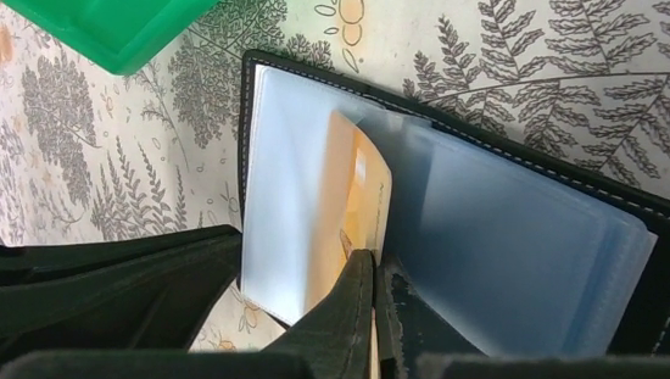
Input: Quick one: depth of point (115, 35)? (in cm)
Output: 20.2 centimetres
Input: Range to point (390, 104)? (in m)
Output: 0.154 metres
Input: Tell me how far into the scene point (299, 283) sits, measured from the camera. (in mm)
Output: 204 millimetres
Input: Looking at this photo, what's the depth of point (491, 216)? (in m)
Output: 0.132 metres
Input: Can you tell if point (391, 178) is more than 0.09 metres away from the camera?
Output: yes
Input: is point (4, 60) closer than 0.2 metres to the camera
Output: no
